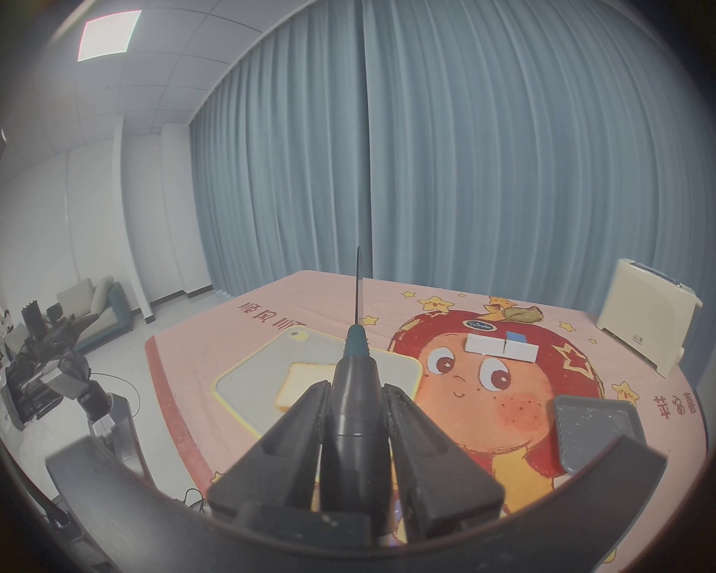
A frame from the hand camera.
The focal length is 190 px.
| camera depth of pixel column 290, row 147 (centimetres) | 114.1 |
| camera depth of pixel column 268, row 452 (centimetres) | 4.4 |
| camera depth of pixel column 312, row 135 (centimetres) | 103.9 |
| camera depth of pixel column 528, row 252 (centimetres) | 70.1 |
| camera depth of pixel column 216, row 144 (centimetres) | 160.5 |
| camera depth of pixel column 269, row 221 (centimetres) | 152.0 |
